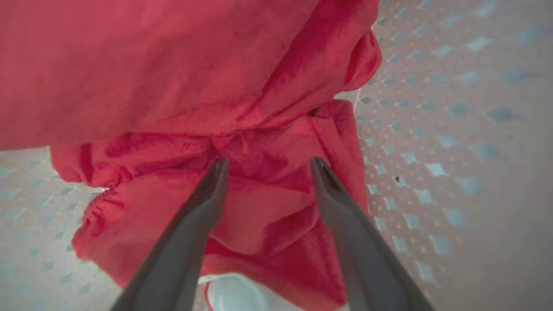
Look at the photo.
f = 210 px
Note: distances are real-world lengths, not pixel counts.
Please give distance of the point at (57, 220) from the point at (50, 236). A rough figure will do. That's roughly 12 mm.
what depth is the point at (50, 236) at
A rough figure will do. Somewhere near 129 mm.
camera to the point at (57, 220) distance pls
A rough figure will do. 137 mm.
